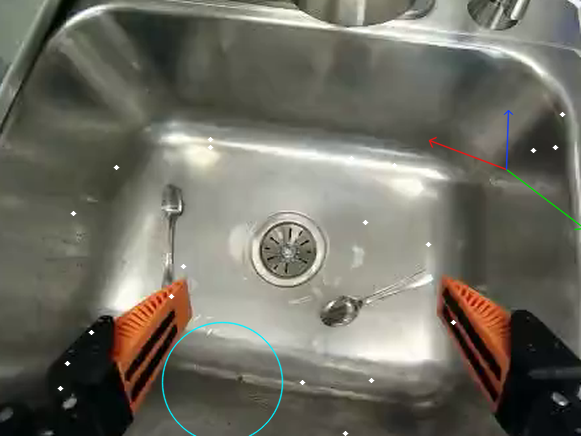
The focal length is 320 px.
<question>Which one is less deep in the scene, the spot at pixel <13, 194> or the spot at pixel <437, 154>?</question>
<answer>spot at pixel <13, 194></answer>
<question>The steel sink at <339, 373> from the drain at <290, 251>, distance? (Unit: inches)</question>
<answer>7.1</answer>
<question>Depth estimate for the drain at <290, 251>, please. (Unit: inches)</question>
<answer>19.1</answer>
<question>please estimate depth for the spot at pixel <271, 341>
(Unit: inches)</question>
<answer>17.7</answer>
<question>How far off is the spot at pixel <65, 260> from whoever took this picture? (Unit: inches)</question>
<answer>15.7</answer>
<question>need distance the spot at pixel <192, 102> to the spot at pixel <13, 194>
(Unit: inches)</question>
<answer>9.6</answer>
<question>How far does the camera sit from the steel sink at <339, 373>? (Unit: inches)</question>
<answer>16.9</answer>
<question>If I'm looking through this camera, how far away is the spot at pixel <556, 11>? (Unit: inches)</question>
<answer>12.3</answer>
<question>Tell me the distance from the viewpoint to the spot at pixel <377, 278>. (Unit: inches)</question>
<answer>18.1</answer>
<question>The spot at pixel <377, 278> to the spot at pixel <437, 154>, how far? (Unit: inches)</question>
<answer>8.0</answer>
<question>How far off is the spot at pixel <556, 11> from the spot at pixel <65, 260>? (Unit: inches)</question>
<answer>24.6</answer>
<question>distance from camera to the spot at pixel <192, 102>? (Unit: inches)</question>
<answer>18.8</answer>
